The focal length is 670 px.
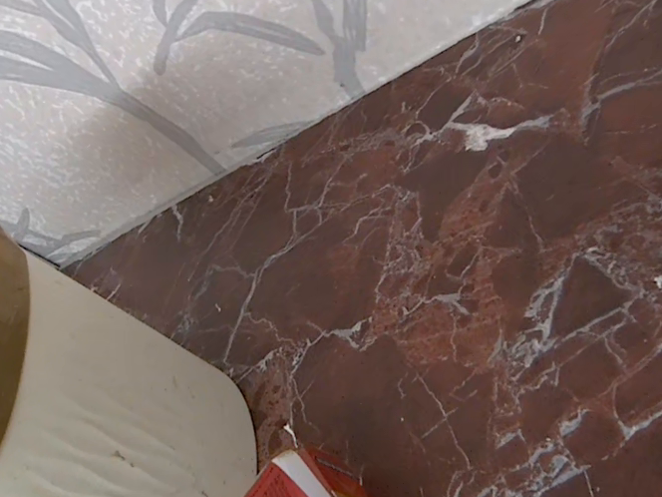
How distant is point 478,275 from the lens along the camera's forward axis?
0.45m

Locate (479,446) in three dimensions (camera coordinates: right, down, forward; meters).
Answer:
(0.080, 0.102, 0.406)

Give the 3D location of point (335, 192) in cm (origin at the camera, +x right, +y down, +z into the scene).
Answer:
(0.0, -4.8, 59.0)

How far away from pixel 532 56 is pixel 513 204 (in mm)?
115

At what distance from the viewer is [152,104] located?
694 mm

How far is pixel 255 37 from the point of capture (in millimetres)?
611

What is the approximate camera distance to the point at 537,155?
0.46 meters

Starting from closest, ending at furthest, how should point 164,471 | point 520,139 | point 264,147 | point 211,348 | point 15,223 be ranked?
point 164,471 → point 520,139 → point 211,348 → point 264,147 → point 15,223

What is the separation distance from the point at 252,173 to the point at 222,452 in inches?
11.53

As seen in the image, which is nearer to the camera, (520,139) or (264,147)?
(520,139)

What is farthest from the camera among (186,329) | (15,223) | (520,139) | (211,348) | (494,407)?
(15,223)

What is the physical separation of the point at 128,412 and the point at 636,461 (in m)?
0.28

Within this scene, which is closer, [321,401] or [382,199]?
[321,401]

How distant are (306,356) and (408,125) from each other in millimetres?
194

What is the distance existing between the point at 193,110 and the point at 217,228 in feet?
0.40

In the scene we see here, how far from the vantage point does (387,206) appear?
21.20 inches

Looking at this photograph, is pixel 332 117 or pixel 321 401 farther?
pixel 332 117

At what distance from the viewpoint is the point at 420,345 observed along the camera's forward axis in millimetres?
462

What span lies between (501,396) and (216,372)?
0.24m

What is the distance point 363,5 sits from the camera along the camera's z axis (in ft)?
1.88

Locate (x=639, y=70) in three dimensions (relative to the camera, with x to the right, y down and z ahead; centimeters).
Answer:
(18.8, -10.6, 43.8)

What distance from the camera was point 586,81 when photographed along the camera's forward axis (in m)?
0.46

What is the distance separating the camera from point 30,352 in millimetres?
376
